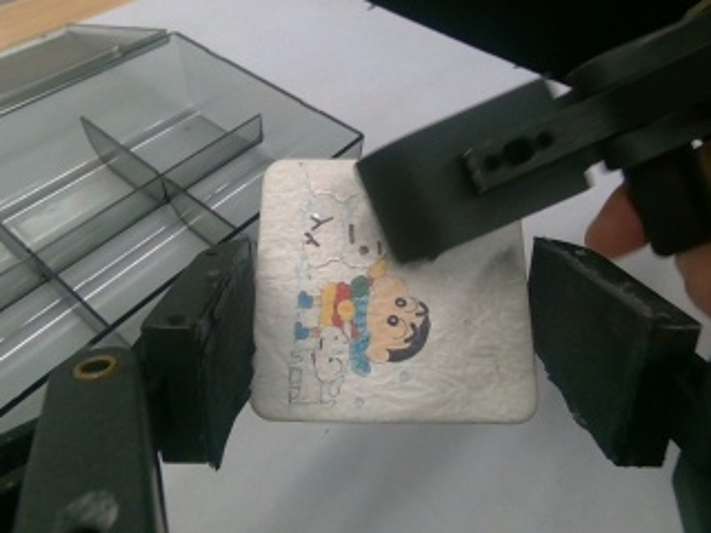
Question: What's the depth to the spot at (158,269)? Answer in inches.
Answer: 8.0

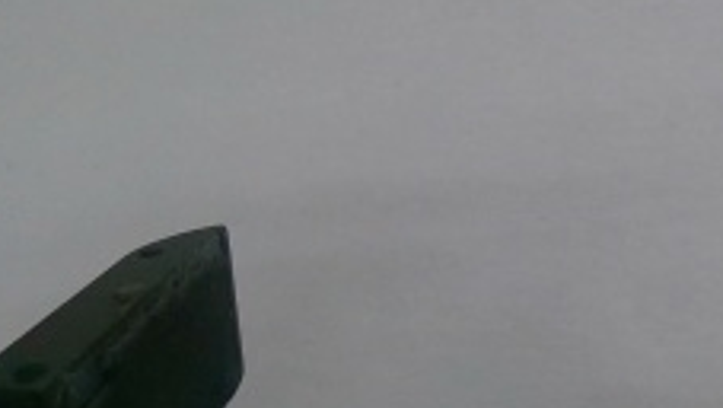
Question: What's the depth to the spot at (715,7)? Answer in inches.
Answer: 8.1

